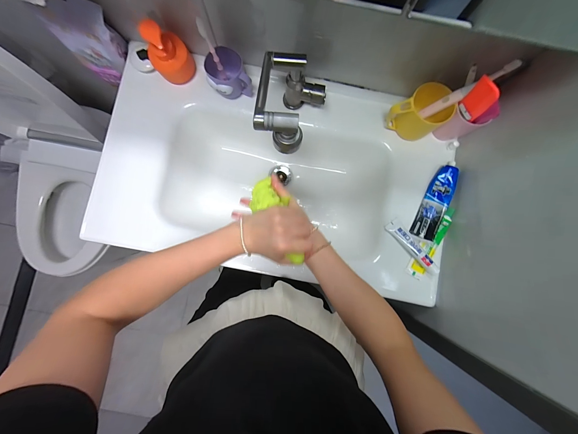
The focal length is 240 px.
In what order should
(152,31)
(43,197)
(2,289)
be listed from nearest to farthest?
1. (152,31)
2. (43,197)
3. (2,289)

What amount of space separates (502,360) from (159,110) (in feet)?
2.939

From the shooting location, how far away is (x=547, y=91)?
41.1cm

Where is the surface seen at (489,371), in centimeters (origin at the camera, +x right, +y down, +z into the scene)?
(33.2, 25.5, 40.5)

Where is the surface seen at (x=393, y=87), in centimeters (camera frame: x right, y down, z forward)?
(24.2, -29.8, 56.6)

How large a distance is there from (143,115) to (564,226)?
0.834m

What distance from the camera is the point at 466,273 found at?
21.33 inches

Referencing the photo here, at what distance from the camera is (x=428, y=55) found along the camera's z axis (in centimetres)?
49.0

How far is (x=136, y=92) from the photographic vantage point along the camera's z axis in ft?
1.901

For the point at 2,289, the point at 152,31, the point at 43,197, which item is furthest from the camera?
the point at 2,289

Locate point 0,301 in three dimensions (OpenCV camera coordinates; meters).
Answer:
(-1.498, 0.437, 1.269)

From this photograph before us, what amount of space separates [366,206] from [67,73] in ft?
4.555

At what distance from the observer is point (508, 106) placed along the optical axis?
0.478m

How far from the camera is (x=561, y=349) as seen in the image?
34.8 centimetres

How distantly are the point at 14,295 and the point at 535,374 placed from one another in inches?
80.39

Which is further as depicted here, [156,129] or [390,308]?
[156,129]

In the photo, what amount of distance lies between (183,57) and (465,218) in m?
0.726

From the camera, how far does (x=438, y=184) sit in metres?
0.577

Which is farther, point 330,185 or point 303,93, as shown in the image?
point 330,185

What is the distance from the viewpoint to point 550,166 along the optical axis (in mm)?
398

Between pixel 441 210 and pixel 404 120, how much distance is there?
224 millimetres

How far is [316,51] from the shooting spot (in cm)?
56.5

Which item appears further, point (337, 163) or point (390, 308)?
point (337, 163)
